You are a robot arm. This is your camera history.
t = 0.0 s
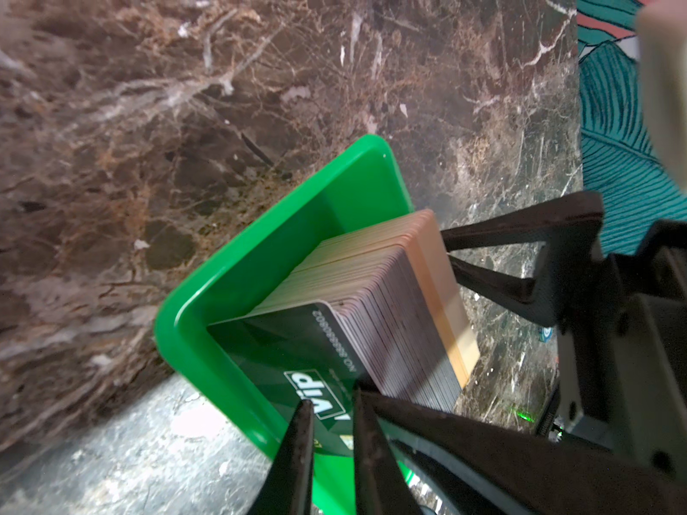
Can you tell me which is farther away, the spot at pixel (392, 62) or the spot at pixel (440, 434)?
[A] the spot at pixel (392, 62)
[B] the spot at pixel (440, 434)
[A]

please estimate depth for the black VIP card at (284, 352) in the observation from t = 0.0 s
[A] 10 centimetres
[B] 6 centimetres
[A]

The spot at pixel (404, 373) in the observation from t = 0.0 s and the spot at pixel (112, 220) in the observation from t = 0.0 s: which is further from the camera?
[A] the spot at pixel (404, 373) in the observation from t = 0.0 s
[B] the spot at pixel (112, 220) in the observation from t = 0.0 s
[A]

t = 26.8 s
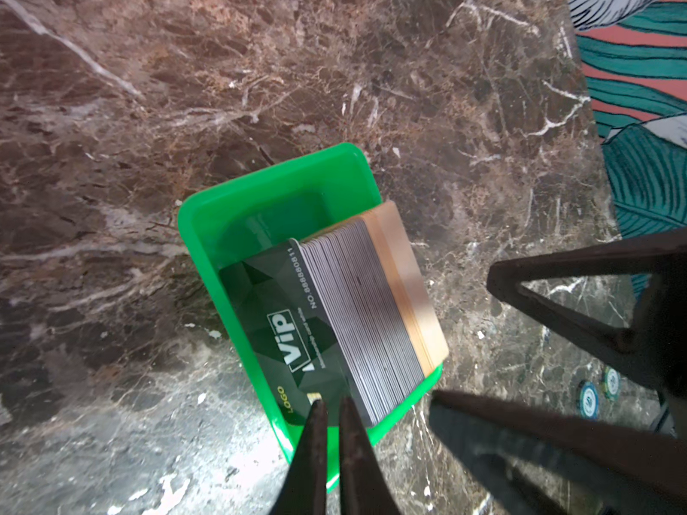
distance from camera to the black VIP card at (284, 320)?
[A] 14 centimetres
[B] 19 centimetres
[A]

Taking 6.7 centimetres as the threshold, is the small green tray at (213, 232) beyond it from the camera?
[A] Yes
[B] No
[A]

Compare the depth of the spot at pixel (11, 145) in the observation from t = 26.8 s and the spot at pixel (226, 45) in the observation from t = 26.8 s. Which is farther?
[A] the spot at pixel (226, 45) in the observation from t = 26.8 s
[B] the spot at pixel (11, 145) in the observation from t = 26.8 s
[A]

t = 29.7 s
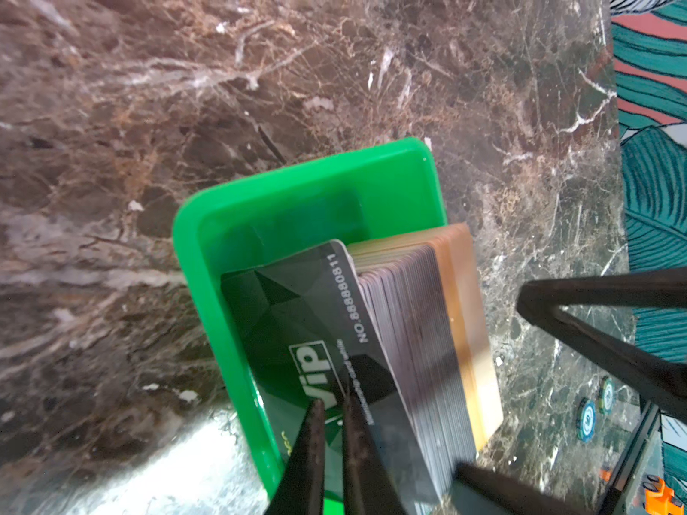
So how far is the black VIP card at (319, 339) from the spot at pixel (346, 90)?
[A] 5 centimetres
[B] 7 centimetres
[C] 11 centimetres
[C]

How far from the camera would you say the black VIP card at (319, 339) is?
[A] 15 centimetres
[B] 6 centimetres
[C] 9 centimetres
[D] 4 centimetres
[C]

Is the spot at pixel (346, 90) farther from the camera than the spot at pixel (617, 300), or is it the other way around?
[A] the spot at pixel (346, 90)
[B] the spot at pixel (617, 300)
[A]

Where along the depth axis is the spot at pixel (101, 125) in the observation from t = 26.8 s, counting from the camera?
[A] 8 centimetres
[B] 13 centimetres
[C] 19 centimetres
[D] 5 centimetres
[B]

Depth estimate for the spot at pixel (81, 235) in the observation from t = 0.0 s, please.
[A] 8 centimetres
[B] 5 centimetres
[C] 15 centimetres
[A]

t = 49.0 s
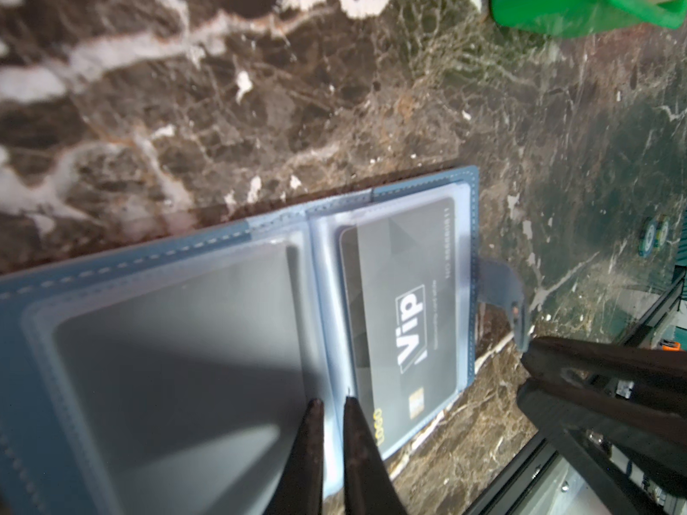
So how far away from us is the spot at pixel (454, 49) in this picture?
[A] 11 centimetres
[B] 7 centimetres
[A]

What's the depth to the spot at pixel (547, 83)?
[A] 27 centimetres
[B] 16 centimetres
[B]

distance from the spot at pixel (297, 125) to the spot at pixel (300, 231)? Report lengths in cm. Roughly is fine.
3 centimetres.

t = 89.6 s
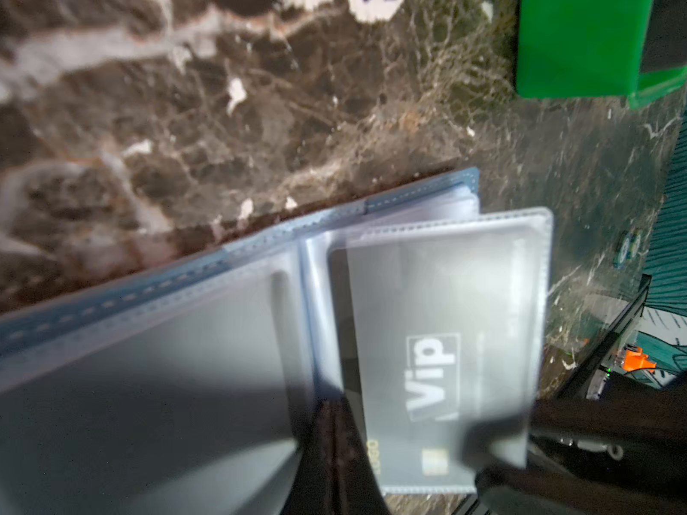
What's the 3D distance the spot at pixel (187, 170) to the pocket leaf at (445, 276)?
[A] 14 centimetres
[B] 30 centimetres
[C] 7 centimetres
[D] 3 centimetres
[C]

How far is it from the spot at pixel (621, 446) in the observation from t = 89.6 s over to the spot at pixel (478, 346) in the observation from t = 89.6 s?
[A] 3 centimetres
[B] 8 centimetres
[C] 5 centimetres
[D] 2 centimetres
[C]

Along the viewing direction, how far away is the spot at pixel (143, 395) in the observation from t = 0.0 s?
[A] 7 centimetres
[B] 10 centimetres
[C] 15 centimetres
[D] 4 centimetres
[B]

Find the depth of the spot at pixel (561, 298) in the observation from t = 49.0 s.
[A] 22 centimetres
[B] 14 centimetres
[A]

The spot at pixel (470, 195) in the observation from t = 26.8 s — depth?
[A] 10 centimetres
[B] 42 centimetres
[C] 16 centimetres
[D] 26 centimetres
[D]

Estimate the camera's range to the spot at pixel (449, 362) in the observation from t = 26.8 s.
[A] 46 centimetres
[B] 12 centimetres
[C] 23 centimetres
[C]

